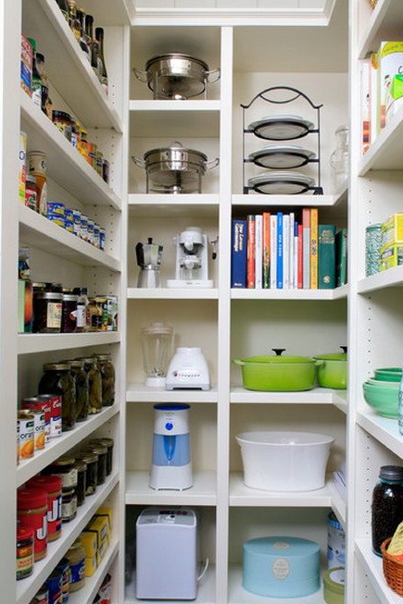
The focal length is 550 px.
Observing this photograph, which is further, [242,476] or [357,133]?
[242,476]

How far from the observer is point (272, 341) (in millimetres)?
2420

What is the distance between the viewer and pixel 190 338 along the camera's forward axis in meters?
2.43

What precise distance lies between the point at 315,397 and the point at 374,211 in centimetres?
77

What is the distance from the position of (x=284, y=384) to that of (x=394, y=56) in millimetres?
1178

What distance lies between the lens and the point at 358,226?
165cm

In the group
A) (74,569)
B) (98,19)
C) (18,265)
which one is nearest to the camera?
(18,265)

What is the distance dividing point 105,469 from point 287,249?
3.51 ft

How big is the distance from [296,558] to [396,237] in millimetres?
1410

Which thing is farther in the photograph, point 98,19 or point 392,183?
point 98,19

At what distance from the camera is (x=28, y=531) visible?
1184mm

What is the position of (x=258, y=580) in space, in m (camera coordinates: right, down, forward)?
(0.22, 1.11, 2.11)

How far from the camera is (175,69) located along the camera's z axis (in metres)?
2.13

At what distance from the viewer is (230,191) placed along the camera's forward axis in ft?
6.89

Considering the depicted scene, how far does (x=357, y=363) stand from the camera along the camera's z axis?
5.31ft

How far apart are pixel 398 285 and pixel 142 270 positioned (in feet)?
3.66

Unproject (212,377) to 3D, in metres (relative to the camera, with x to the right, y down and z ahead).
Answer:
(0.05, 0.35, 2.46)

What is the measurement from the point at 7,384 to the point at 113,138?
4.49 ft

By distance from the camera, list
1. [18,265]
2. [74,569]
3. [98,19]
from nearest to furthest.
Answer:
[18,265] < [74,569] < [98,19]

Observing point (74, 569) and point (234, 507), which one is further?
point (234, 507)

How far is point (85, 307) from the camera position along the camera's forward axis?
5.35ft

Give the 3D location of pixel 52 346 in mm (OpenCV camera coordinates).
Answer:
(-343, 104, 1275)

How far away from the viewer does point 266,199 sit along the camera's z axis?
2.13m
